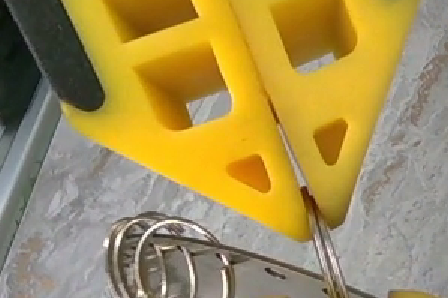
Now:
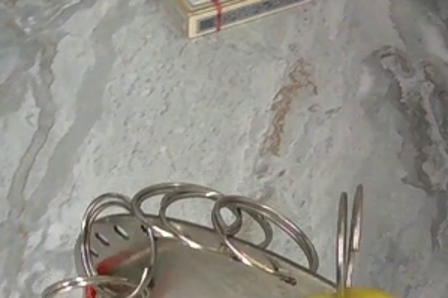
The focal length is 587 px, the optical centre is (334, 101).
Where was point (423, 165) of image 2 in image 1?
out of view
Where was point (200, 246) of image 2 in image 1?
moved
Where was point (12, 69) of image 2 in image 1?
hidden
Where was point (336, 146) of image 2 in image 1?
out of view
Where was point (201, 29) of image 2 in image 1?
out of view
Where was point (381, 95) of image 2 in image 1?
out of view
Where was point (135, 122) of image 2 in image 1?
hidden
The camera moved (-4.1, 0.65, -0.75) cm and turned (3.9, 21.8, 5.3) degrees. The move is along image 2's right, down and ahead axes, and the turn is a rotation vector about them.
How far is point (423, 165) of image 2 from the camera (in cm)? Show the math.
Same point in image 1: out of view, so can't triangulate
Depth by eye ≈ 31.2 cm
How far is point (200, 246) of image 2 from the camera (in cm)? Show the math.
Same point in image 1: it moved, so can't triangulate
Depth by eye ≈ 20.3 cm
